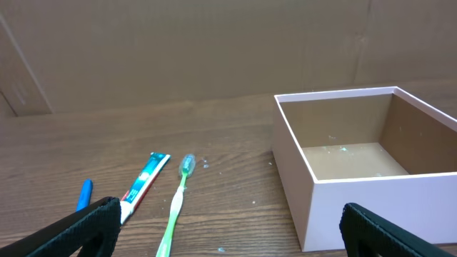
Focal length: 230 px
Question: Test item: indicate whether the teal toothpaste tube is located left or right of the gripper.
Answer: Left.

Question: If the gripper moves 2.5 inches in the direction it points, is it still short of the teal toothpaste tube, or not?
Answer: Yep.

